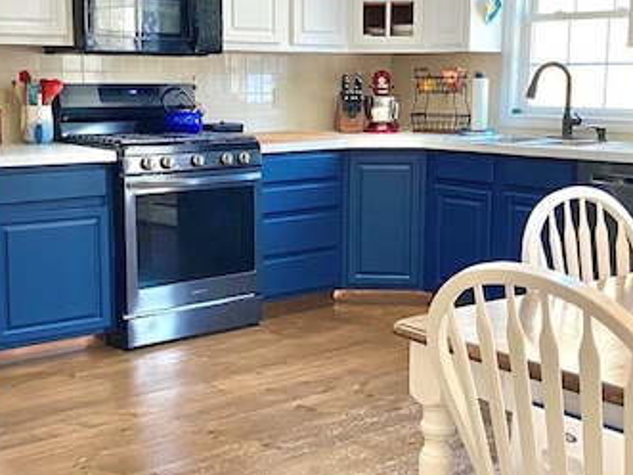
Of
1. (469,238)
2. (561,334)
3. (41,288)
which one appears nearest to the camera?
(561,334)

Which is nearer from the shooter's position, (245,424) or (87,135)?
(245,424)

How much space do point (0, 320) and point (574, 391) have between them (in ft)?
9.38

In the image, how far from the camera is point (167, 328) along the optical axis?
4.40m

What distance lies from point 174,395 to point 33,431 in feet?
1.86

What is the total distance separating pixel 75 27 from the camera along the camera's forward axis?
4.35m

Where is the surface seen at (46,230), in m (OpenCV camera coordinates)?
(-1.06, -0.03, 4.01)

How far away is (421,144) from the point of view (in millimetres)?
5005

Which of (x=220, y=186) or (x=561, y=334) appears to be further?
(x=220, y=186)

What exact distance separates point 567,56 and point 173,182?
219cm

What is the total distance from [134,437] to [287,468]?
556mm

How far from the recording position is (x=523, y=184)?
15.1 ft

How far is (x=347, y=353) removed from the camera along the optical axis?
430 centimetres

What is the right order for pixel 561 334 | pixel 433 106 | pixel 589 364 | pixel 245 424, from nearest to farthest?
pixel 589 364
pixel 561 334
pixel 245 424
pixel 433 106

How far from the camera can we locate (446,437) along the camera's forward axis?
73.8 inches

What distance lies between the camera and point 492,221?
474 cm

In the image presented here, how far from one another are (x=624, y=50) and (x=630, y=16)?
494 mm

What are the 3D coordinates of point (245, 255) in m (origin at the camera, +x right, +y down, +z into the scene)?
(-0.32, 0.08, 4.66)

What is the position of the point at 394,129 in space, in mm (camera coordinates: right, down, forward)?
(421, -580, 5492)

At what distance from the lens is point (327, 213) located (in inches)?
198

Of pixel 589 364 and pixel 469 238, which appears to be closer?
pixel 589 364

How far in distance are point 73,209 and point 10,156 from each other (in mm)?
331

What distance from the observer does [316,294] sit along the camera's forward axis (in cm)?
514
